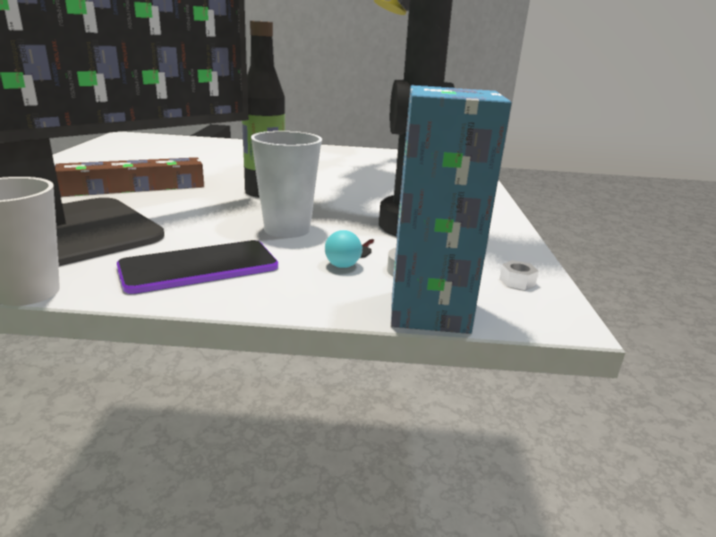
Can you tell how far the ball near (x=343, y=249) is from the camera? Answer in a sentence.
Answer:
The distance between the camera and the ball near (x=343, y=249) comes out to 52.7 cm.
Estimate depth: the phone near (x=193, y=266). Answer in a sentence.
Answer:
Looking through the camera, the phone near (x=193, y=266) is about 51.7 cm away.
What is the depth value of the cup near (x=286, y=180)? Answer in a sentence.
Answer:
The cup near (x=286, y=180) has a depth from the camera of 58.1 cm.
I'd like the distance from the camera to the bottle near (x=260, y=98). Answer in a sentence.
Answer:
Seen from the camera, the bottle near (x=260, y=98) lies at a depth of 69.5 cm.
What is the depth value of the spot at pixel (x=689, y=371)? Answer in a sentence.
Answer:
From where the picture was taken, the spot at pixel (x=689, y=371) is about 206.9 cm away.
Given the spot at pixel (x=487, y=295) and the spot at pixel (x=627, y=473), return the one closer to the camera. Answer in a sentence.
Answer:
Of the two, the spot at pixel (x=487, y=295) and the spot at pixel (x=627, y=473), the one nearest the camera is the spot at pixel (x=487, y=295).
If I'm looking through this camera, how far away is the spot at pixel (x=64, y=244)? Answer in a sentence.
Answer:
The range from the camera to the spot at pixel (x=64, y=244) is 54.2 cm.
